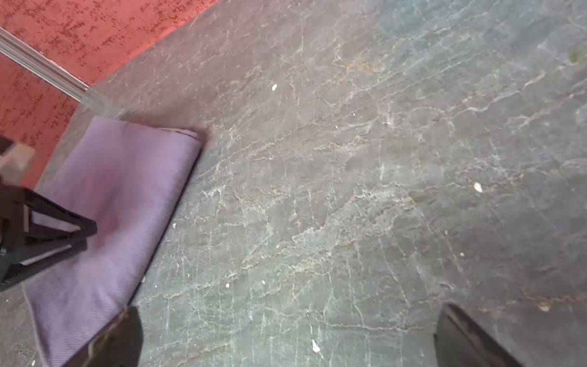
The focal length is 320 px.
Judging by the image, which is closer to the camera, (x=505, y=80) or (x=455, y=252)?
(x=455, y=252)

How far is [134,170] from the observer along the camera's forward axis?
17.27 inches

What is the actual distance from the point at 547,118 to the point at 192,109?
1.306 ft

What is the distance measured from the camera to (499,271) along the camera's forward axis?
183mm

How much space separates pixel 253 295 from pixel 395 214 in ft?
0.406

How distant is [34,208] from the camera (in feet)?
1.040

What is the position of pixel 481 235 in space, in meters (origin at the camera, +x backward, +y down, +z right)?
(-0.193, 0.027, 0.107)

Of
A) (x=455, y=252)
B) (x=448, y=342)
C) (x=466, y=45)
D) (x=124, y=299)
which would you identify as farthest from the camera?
(x=124, y=299)

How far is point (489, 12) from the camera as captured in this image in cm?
24.5

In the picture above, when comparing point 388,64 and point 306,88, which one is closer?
point 388,64

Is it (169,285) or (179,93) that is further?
(179,93)

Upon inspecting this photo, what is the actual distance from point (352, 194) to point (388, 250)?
0.048 meters

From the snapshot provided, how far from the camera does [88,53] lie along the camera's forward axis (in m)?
0.755

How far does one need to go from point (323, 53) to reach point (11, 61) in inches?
33.43

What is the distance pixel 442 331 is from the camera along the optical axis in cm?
9.8

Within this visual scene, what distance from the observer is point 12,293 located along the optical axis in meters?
0.525

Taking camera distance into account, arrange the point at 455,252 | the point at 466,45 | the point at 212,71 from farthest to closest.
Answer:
the point at 212,71, the point at 466,45, the point at 455,252

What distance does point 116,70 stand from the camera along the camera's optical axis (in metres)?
0.740

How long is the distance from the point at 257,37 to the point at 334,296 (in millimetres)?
342

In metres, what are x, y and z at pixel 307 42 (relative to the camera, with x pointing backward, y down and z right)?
(-0.362, -0.154, 0.017)

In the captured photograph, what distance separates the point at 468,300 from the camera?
186mm

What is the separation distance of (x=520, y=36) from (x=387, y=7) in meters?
0.130

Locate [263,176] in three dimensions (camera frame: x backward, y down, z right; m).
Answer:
(-0.314, -0.008, -0.029)
